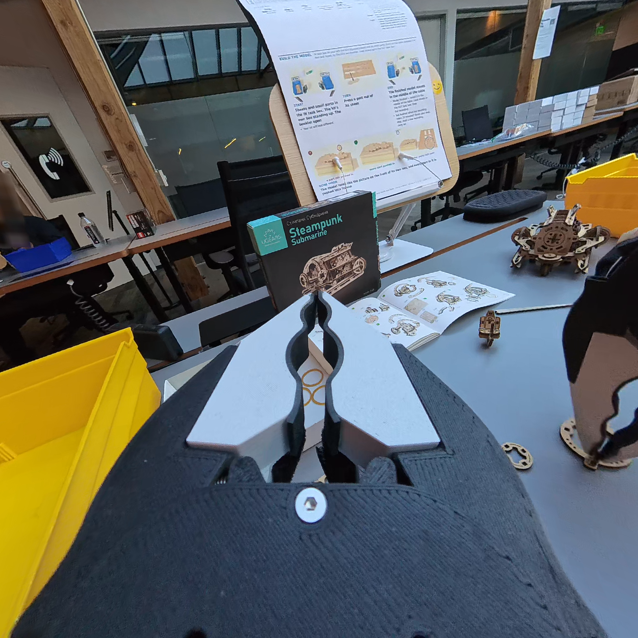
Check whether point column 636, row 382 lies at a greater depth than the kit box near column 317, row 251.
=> no
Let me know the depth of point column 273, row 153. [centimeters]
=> 379.9 centimeters
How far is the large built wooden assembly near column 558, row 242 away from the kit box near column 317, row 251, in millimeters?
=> 365 millimeters
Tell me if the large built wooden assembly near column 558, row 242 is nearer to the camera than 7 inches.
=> no
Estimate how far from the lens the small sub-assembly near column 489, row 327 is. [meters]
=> 0.324 meters
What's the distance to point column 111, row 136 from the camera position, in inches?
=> 77.8 inches
